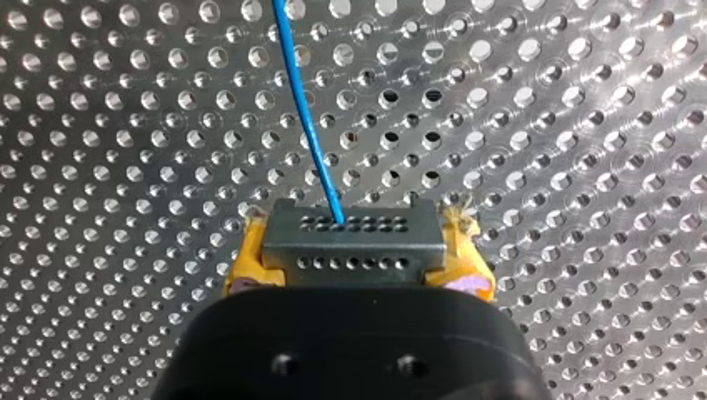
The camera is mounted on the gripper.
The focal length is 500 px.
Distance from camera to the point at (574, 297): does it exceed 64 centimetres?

No

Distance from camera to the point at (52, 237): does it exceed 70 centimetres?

No

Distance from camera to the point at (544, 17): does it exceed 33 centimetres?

No

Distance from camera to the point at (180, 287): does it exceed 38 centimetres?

No

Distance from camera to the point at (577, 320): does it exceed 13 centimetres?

Yes

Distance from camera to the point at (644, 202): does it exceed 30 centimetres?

No

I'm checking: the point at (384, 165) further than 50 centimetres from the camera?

No

